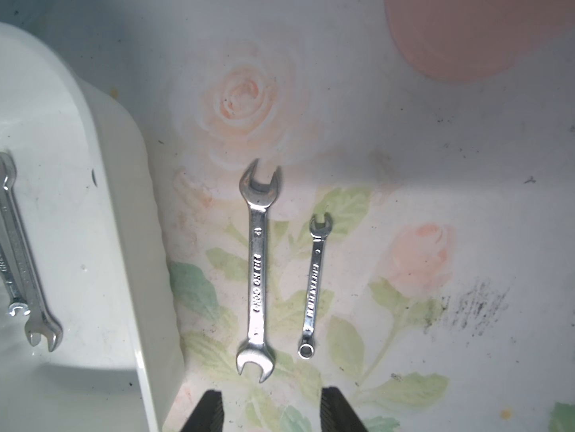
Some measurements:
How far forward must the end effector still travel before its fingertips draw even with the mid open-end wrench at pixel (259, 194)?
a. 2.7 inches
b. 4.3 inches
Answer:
b.
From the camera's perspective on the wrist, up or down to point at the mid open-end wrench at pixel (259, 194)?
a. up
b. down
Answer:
a.
